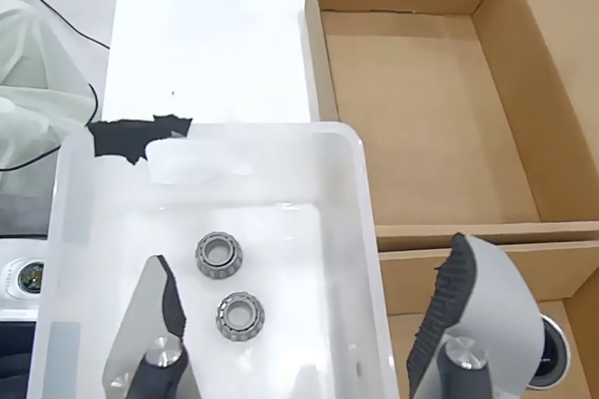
The width across the large bearing at <239, 312> works out to four centimetres.
